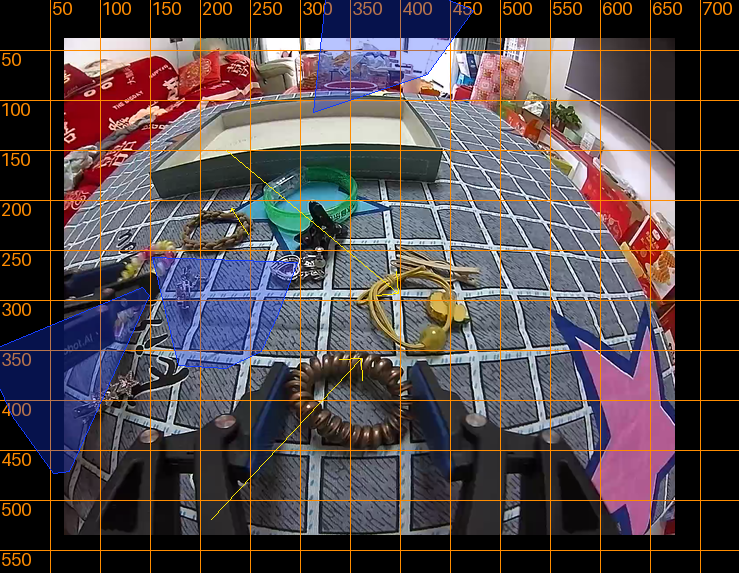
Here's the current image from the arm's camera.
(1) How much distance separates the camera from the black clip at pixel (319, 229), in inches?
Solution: around 6.5 inches
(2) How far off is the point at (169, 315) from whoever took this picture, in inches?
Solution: around 5.4 inches
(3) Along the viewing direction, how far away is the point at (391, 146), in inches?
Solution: around 8.1 inches
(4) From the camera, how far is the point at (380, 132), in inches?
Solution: around 12.1 inches
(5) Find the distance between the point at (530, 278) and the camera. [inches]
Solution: around 6.7 inches
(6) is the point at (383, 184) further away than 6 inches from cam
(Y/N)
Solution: Y
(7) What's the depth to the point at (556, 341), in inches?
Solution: around 5.5 inches
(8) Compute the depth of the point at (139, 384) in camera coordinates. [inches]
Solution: around 4.2 inches
